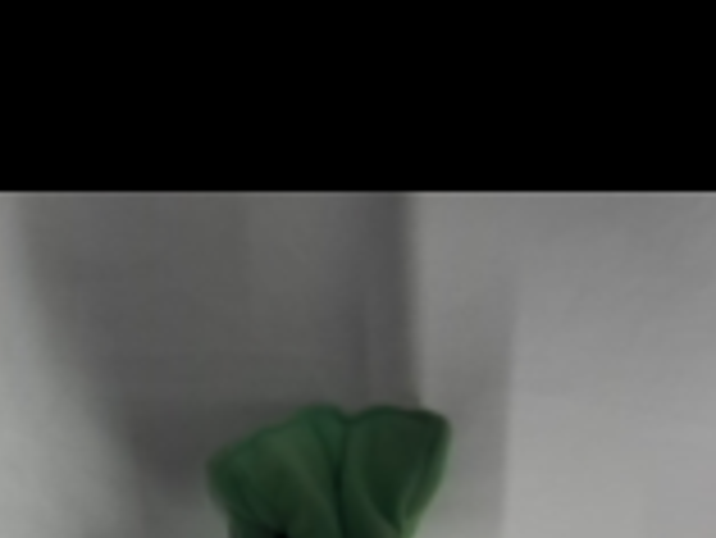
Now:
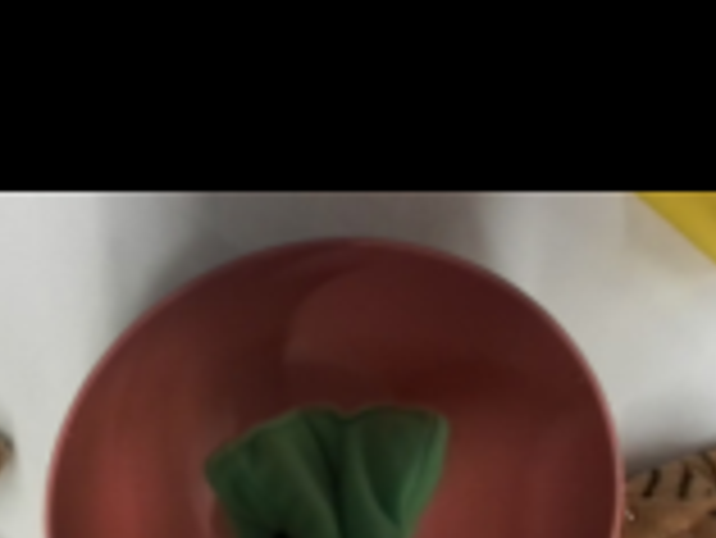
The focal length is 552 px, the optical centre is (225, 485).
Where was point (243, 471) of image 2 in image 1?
moved
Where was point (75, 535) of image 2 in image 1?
out of view
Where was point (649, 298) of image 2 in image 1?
out of view
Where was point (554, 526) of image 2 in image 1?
out of view
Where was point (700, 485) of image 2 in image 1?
out of view
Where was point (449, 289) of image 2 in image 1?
out of view
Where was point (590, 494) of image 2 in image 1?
out of view
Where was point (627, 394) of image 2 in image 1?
out of view
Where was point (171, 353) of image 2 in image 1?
out of view
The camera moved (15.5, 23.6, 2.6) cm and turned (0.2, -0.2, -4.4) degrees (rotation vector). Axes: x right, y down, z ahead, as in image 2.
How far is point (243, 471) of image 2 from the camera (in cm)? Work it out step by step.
Same point in image 1: it moved, so can't triangulate
Estimated depth ~ 14.4 cm
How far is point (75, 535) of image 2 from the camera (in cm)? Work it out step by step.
Same point in image 1: out of view, so can't triangulate
Estimated depth ~ 17.8 cm
